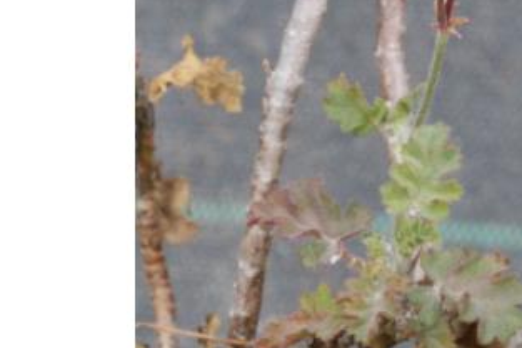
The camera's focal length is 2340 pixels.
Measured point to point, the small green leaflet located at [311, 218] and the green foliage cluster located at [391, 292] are 2.6 cm apart.
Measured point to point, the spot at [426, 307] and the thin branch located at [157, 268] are 8.6 cm apart.
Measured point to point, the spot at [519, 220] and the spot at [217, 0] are 9.7 cm apart.
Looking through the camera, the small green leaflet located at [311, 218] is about 51.3 cm away.
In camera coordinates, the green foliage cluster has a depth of 50.2 cm.
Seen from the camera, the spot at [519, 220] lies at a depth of 58.4 cm.
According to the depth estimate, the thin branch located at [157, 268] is 56.3 cm from the camera.
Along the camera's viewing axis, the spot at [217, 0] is 55.0 cm out.
